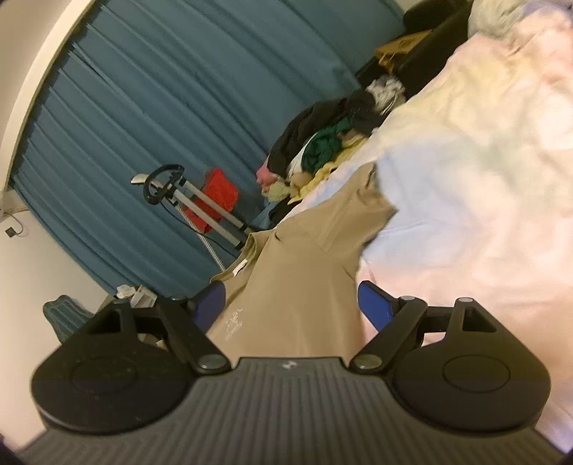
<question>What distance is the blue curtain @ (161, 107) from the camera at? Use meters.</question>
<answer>1.40 m</answer>
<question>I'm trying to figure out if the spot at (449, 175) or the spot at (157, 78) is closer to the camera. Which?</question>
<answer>the spot at (449, 175)</answer>
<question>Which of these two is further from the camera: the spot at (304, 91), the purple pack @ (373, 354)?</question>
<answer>This image doesn't seem to have a purple pack in it.</answer>
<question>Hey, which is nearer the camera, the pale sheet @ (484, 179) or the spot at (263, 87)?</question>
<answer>the pale sheet @ (484, 179)</answer>
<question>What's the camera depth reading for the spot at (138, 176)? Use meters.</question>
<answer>1.10 m</answer>
